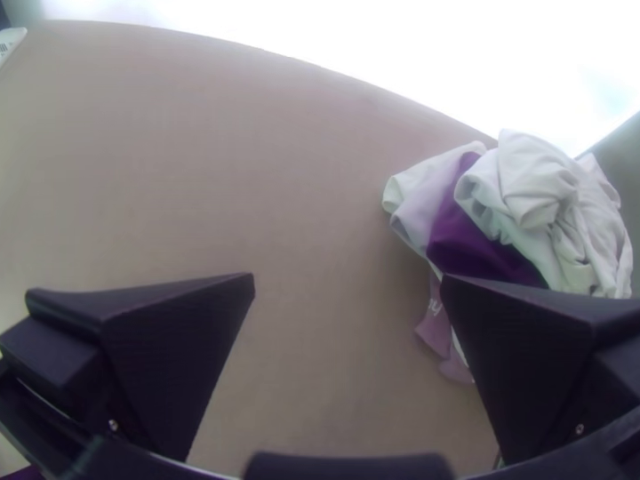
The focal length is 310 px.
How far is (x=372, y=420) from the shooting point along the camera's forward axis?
1.007ft

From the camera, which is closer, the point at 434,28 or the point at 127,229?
the point at 127,229

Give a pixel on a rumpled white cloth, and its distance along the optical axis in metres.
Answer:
(537,190), 0.223 metres

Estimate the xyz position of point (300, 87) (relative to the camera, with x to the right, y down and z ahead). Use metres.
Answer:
(-0.032, -0.225, 0.414)

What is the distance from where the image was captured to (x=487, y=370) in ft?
0.243

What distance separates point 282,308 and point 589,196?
37.5cm

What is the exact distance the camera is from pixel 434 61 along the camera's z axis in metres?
0.555

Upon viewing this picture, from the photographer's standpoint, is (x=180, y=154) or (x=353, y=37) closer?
(x=180, y=154)

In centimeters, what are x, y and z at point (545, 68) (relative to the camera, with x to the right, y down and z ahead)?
(47.5, -35.3, 43.9)

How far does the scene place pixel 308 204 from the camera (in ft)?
1.203

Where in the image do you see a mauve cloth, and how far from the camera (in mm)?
[436, 329], 331 mm

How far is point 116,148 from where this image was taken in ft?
1.116

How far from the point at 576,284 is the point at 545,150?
151mm

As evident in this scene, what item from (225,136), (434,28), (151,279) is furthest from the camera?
(434,28)

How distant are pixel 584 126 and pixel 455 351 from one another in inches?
26.27

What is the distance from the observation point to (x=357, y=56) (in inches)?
22.53

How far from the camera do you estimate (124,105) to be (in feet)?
1.173

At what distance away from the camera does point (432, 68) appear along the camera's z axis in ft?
1.872

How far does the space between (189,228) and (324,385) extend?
23.2 centimetres
